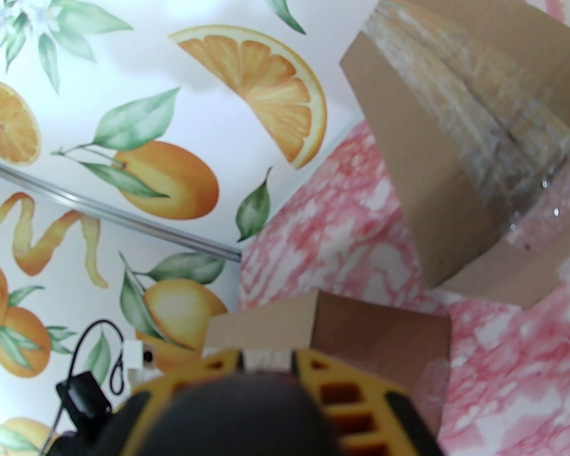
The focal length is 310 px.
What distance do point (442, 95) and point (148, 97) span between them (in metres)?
0.525

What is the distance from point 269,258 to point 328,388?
2.023 feet

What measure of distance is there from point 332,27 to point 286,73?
0.114 m

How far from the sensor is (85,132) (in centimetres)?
55.1

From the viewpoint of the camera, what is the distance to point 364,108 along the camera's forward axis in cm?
19.9

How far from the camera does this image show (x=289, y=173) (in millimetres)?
662

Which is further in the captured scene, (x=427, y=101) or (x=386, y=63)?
(x=386, y=63)

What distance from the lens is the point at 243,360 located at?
0.286 ft

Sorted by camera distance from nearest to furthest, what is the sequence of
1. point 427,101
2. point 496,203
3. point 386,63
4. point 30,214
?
1. point 496,203
2. point 427,101
3. point 386,63
4. point 30,214

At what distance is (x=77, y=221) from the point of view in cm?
71.6

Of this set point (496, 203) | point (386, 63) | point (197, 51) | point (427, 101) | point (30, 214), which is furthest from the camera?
point (30, 214)

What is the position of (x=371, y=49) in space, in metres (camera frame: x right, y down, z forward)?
(0.069, -0.137, 0.203)

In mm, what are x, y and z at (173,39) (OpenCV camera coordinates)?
(-176, -301, 403)

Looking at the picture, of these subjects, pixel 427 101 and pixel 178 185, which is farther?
pixel 178 185

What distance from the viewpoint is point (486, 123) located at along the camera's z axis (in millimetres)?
103

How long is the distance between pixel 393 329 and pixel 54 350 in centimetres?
73.9

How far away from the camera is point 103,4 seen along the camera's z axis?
32.6 centimetres

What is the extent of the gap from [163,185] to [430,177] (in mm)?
673

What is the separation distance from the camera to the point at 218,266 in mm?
900

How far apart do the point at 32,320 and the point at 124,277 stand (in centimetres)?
29.7

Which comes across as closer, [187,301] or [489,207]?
[489,207]

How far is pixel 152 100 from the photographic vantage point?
0.502 meters

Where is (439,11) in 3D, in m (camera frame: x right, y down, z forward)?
(0.100, -0.133, 0.137)
